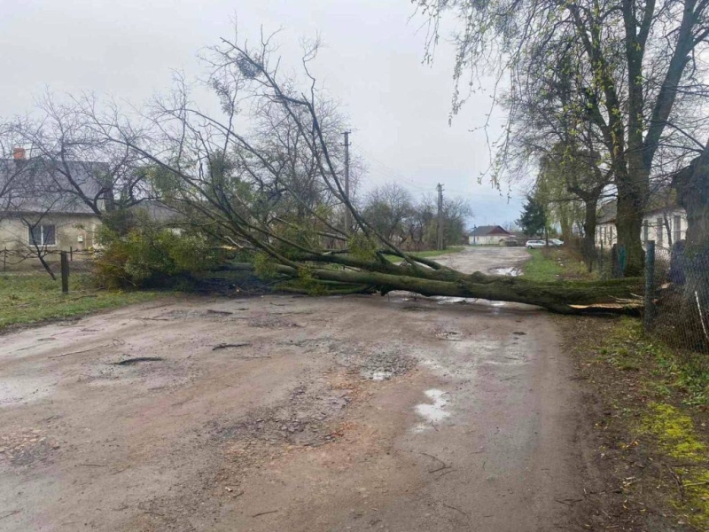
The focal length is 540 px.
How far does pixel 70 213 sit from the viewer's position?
25625 millimetres

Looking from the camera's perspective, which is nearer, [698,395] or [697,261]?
[698,395]

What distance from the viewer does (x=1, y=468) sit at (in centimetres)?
397

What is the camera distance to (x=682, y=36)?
790 cm

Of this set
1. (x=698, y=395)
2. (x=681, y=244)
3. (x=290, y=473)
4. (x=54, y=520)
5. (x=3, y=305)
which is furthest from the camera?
(x=3, y=305)

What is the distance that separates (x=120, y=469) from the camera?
393 cm

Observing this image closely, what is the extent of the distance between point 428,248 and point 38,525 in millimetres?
61725

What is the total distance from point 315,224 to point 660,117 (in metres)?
9.40

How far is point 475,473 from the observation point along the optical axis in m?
3.81

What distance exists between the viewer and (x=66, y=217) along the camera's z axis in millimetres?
26906

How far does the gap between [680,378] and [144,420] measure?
5.54 meters

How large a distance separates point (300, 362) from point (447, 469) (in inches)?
137

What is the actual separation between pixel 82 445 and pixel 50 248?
27928 mm

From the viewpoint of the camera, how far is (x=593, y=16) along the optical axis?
5.84 m

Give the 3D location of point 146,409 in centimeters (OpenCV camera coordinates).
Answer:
(-201, 138, 526)

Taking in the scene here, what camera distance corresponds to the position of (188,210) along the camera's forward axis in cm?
1461

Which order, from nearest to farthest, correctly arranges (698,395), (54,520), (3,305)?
(54,520), (698,395), (3,305)

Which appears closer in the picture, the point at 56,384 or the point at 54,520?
the point at 54,520

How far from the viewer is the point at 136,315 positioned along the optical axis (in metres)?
11.2

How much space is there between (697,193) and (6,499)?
400 inches

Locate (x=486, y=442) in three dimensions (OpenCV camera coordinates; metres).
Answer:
(1.07, 1.43, 4.41)

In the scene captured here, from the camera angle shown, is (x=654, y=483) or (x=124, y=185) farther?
(x=124, y=185)

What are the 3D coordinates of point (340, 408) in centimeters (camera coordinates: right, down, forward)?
(-13, 138, 529)
